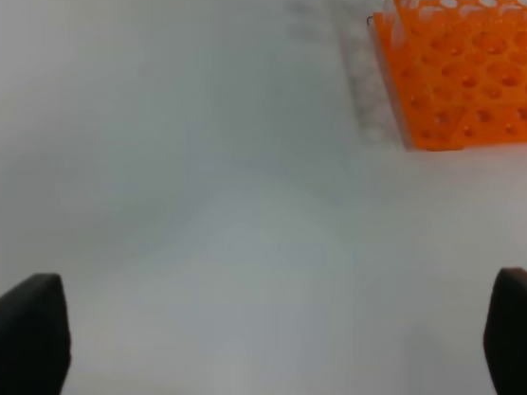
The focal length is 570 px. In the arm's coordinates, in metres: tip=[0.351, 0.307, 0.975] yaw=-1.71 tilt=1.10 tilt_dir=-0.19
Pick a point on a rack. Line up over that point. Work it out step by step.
Rack: at (473, 64)
Where the gripper would land: below the picture
Error right in the picture ≈ 0.149 m
Error up in the picture ≈ 0.244 m
Picture right, in the arm's axes = (cos(yaw), sin(yaw)) = (cos(-1.71), sin(-1.71)) = (-0.139, -0.990)
Picture up, in the arm's axes = (-sin(yaw), cos(yaw)) = (0.990, -0.139)
Move = error right × picture right + error up × picture up = 0.149 × (-0.139, -0.990) + 0.244 × (0.990, -0.139) = (0.221, -0.181) m
Target = tip + move = (0.351, 0.307) + (0.221, -0.181) = (0.572, 0.126) m
Distance to move = √(0.221² + (-0.181)²) = 0.286 m
Lined up before the move (within 0.02 m)? 0.286 ≥ 0.02, so no
